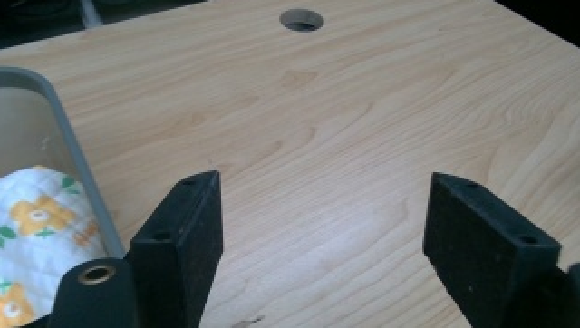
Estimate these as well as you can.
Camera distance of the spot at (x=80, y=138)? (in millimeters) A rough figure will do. 309 mm.
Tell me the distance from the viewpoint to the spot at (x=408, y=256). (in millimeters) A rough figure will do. 260 mm.
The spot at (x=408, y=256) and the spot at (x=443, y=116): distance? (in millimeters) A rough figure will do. 152 mm.
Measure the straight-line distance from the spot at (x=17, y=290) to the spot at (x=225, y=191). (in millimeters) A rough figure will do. 136 mm.
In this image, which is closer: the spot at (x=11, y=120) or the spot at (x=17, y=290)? The spot at (x=17, y=290).
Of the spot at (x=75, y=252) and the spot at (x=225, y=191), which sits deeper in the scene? The spot at (x=225, y=191).
